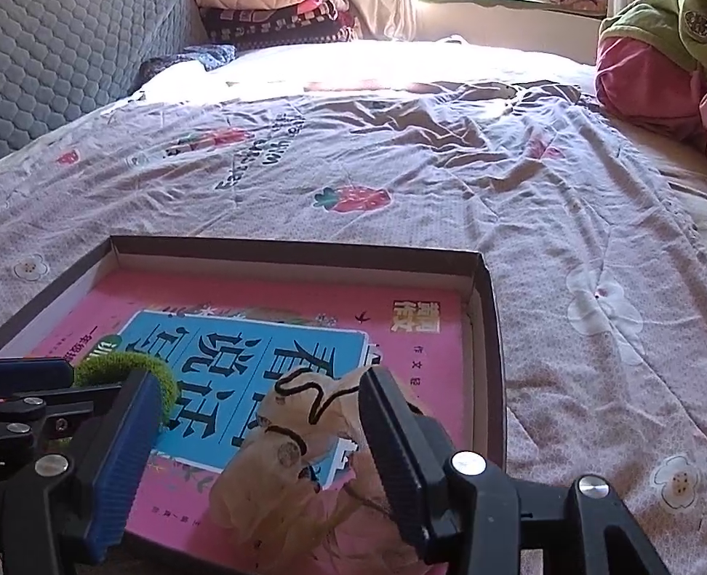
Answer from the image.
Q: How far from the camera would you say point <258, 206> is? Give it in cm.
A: 43.4 cm
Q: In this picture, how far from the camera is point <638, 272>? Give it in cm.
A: 32.5 cm
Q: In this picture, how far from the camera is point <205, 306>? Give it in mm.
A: 305 mm
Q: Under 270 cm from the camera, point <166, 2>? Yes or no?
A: yes
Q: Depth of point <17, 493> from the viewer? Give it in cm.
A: 5.6 cm
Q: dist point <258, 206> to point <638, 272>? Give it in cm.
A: 36.5 cm
